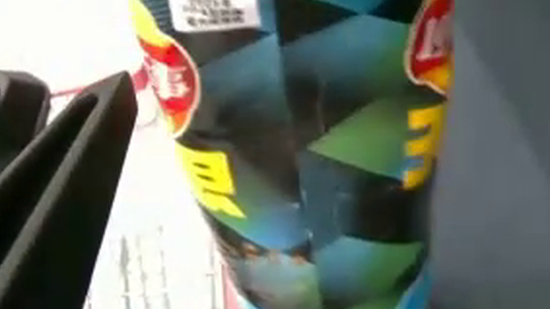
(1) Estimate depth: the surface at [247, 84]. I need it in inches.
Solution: 5.0
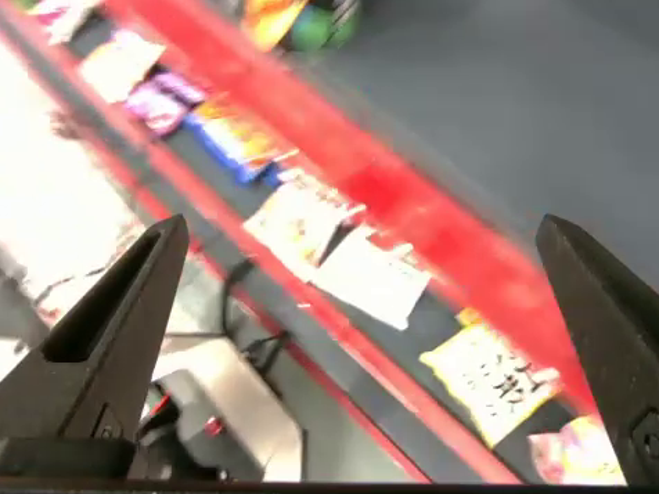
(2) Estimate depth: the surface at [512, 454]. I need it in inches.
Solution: 21.9
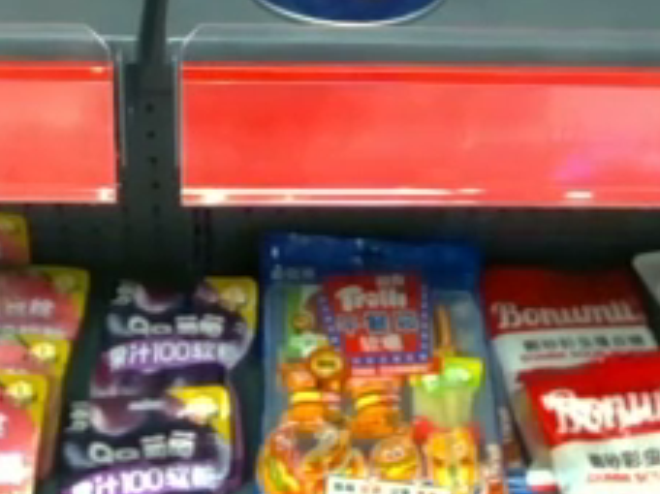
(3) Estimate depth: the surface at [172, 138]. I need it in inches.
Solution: 10.5
